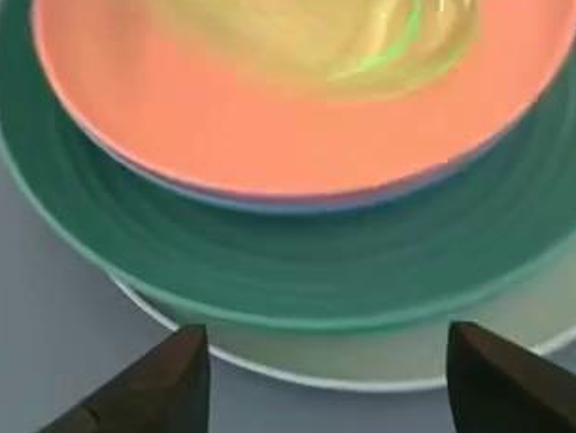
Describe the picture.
A stack of round dishes in orange-pink, green and a pale colour sits on a grey surface, with a translucent yellow-green item on top and two dark gripper fingers at the bottom edge.
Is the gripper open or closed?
The gripper is open.
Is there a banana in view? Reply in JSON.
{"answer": "no"}
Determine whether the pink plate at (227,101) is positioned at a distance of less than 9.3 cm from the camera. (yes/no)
no
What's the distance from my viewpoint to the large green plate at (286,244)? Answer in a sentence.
Relative to the camera, the large green plate at (286,244) sits at a depth of 22.0 cm.
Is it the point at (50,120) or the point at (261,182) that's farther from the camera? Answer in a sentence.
Comparing how far the point at (50,120) and the point at (261,182) are from the camera, the farther is the point at (50,120).
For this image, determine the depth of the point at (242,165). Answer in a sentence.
From the lens, the point at (242,165) is about 19.4 cm away.
